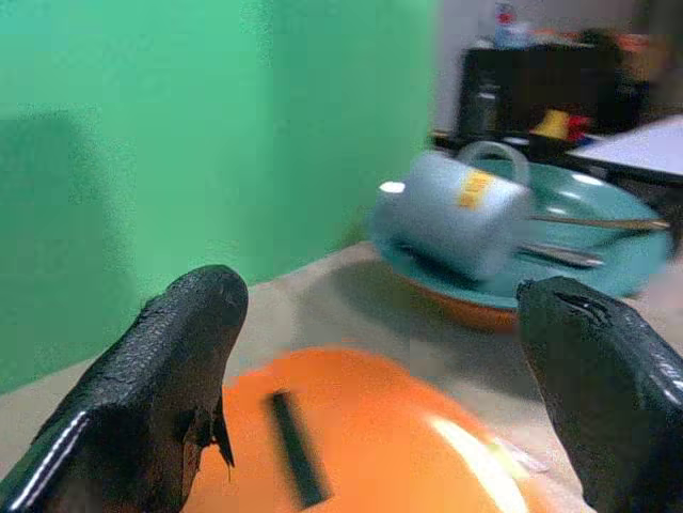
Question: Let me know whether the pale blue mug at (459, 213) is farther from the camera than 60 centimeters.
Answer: no

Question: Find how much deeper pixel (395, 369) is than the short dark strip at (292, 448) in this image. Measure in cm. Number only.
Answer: 4.4

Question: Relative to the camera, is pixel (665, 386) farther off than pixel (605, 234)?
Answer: no

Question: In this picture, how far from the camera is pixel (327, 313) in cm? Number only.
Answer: 38.8

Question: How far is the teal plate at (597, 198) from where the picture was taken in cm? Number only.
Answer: 38.9

